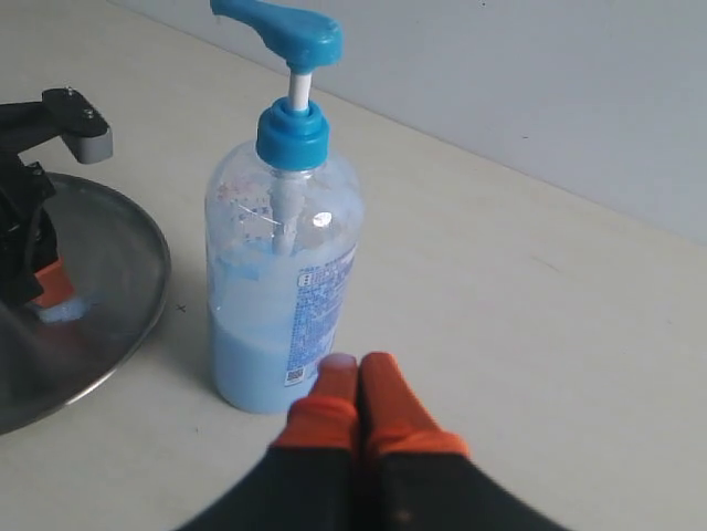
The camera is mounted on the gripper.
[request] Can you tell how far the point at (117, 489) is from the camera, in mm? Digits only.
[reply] 329
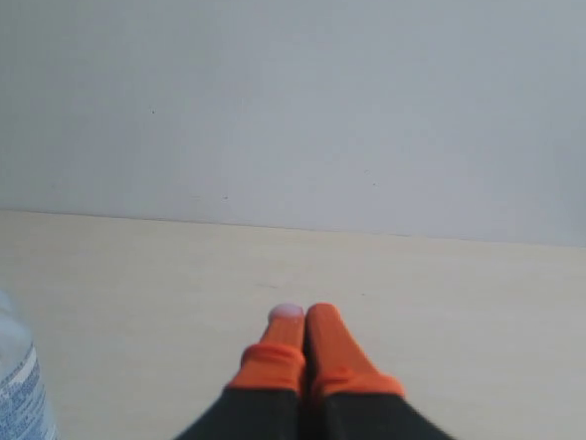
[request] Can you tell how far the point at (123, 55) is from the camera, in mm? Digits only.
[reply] 586
